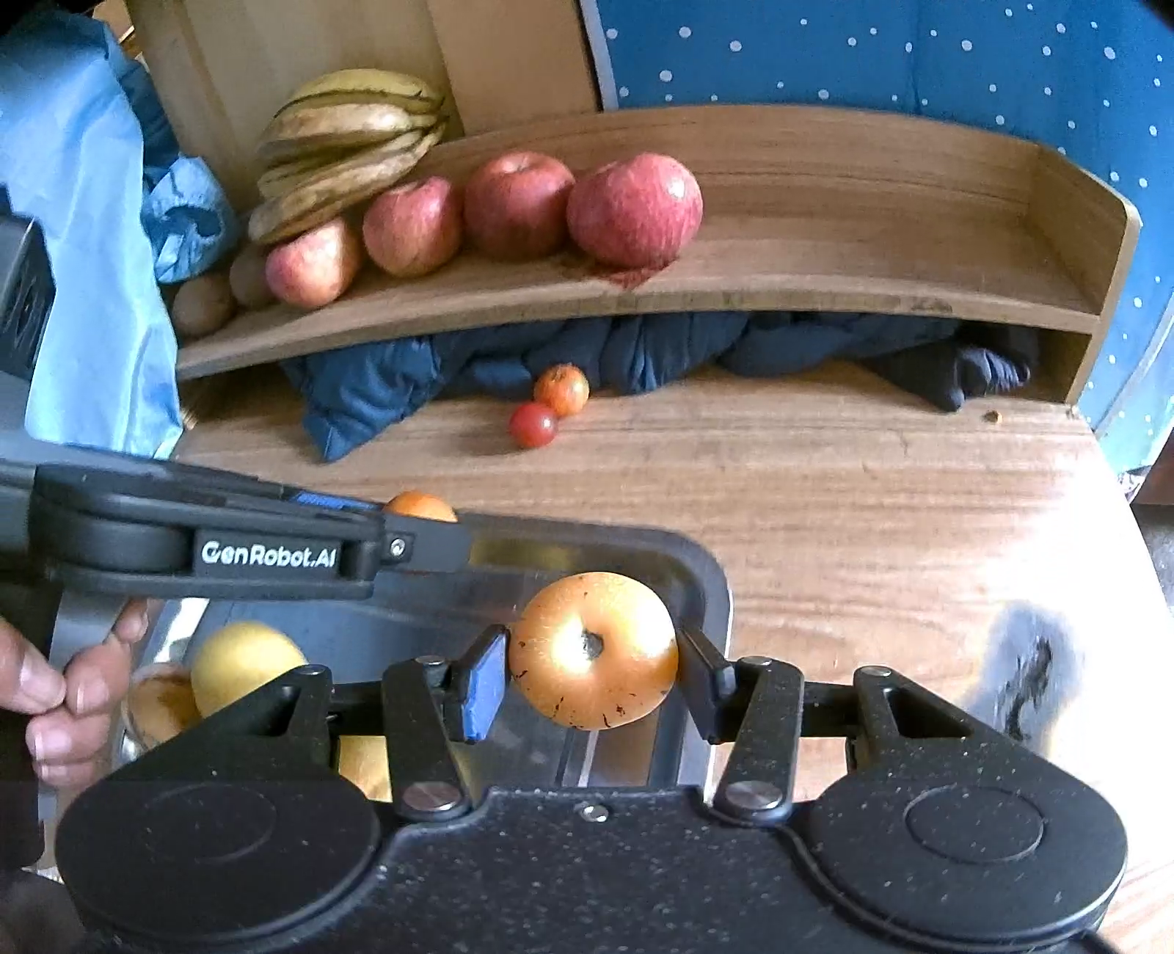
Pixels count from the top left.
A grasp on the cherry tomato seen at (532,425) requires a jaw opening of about 1 in.
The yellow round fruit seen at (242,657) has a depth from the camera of 7 in.
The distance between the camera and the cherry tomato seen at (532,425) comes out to 11 in.
